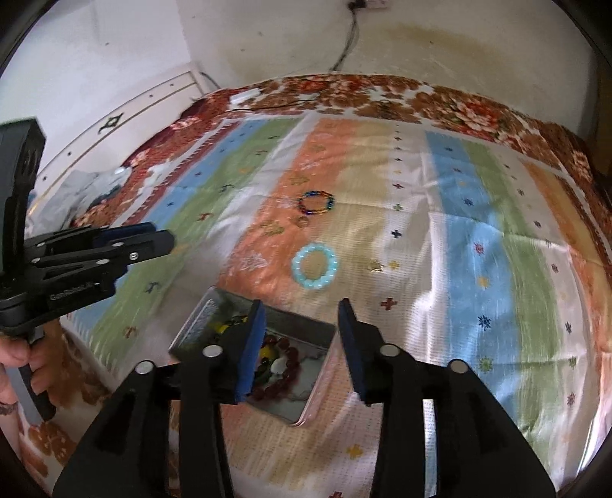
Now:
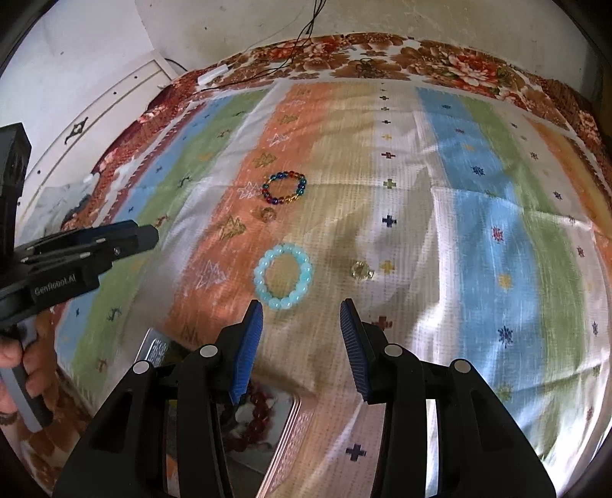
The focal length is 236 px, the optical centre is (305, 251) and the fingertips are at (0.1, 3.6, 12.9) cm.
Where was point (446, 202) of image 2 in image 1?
[439, 223]
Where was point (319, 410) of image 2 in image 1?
[340, 365]
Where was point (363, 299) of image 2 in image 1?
[376, 285]
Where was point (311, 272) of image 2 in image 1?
[336, 264]
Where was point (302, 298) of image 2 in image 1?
[330, 282]
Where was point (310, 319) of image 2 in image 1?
[336, 297]
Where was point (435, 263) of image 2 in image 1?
[429, 264]
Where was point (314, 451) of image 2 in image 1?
[335, 399]
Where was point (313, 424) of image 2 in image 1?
[335, 376]
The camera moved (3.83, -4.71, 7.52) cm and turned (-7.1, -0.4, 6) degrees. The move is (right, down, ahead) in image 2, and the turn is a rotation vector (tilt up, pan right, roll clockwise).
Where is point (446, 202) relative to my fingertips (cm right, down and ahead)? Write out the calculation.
In image 1: (439, 223)
Lens distortion: significant, but it mostly cancels in the depth
With the camera's turn undone = (439, 223) rotated by (7.1, 0.4, -6) degrees = (439, 178)
Parallax in y = 178 - 202 = -24 px
Pixels from centre = 178 - 251 = -73 px
Depth = (focal length × move down - pixels from centre × move ahead) / parallax = (236 × (-4.71) - (-73) × 7.52) / (-24) = (-1111.56 - (-548.96)) / (-24) = -562.6 / (-24) = 23.4 cm
Right of the camera ≈ 16.3 cm
Down from the camera ≈ -5.6 cm
Offset = (right, down, depth) - fingertips = (16.3, -5.6, 23.4) - (0.1, 3.6, 12.9) = (16.2, -9.2, 10.5) cm
Between the fingers? no
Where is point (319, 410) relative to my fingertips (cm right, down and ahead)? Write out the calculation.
In image 1: (340, 365)
Lens distortion: too large to triangulate
Depth by eye ≈ 16.3 cm
Right of the camera ≈ 1.2 cm
Down from the camera ≈ 13.2 cm
Offset = (right, down, depth) - fingertips = (1.2, 13.2, 16.3) - (0.1, 3.6, 12.9) = (1.1, 9.6, 3.4) cm
Between the fingers? no
